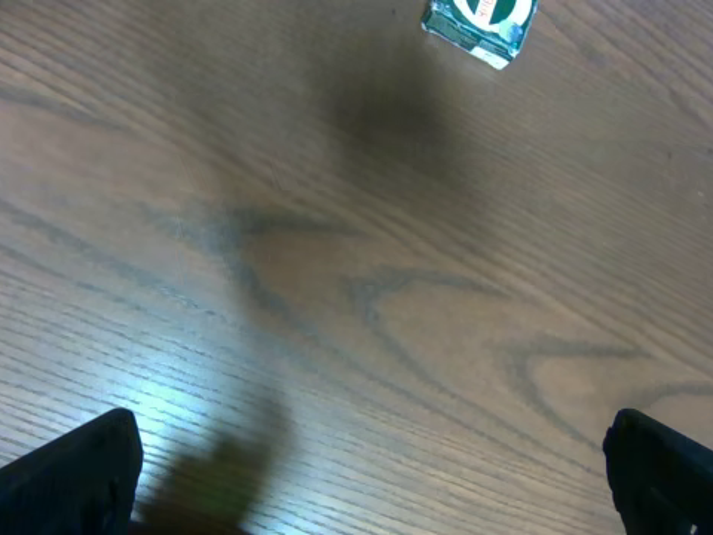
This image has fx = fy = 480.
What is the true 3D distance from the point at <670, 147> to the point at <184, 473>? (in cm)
About 38.9 centimeters, straight-line.
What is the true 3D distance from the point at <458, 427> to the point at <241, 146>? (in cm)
About 21.2 centimeters, straight-line.
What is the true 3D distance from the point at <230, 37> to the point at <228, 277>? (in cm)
About 13.8 centimeters, straight-line.
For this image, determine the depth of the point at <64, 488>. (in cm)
Estimated at 7.7 centimeters.
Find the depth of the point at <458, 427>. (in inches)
Looks like 11.6 inches.
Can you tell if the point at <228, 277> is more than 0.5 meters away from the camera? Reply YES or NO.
NO
